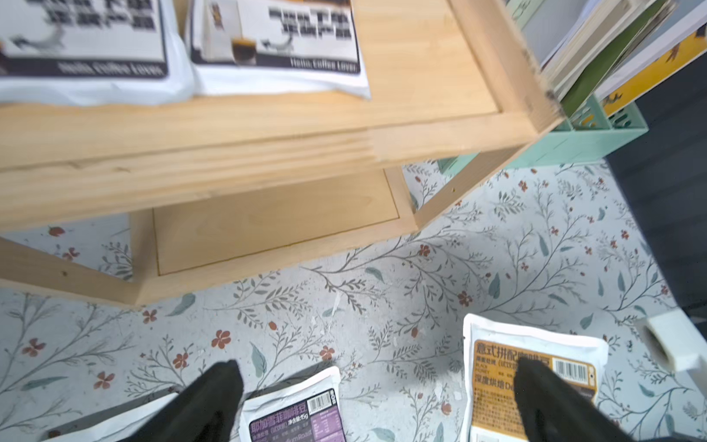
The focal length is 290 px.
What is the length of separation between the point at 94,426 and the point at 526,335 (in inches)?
13.98

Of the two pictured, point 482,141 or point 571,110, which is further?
point 571,110

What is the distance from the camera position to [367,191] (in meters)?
0.35

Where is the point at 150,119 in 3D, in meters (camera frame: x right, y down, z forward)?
(-0.087, -0.041, 0.131)

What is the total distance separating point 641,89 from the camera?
392 millimetres

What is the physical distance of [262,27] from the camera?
14.4 centimetres

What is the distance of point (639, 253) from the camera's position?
1.461ft

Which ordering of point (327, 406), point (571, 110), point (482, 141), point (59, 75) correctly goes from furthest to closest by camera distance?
point (571, 110)
point (327, 406)
point (482, 141)
point (59, 75)

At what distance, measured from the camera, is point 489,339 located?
21.7cm

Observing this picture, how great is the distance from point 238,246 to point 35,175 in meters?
0.20

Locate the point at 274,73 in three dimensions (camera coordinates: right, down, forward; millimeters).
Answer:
(-37, -67, 141)

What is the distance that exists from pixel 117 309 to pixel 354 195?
25.1 centimetres

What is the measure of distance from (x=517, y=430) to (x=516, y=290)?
0.692 feet

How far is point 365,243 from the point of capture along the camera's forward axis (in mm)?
332

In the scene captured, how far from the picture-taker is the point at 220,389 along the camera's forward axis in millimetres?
92

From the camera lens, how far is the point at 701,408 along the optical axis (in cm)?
38.0

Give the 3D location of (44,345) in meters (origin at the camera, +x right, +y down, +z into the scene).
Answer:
(-0.262, 0.099, 0.272)

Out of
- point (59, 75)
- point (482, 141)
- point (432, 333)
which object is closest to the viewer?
point (59, 75)

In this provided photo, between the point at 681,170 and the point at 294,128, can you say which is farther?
the point at 681,170

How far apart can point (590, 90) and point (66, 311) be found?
2.090 feet

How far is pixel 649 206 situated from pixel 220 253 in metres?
0.70

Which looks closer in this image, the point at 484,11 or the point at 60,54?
the point at 60,54

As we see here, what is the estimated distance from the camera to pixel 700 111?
1.378 ft
